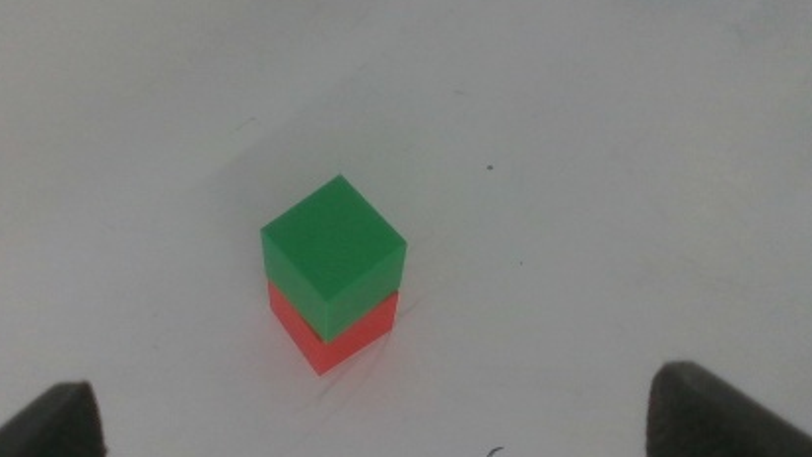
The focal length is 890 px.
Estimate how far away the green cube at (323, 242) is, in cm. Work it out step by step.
Physical span ~ 6.5 cm
Edge pixels: (294, 205), (373, 308)
Span in pixels = sqrt((373 - 294)**2 + (308 - 205)**2) = 130 px
Distance = focal length * physical span / span in pixels = 890 * 6.5 / 130 = 44.5 cm
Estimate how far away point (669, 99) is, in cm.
59.6
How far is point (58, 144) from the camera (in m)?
0.590
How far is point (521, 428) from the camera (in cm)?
48.3
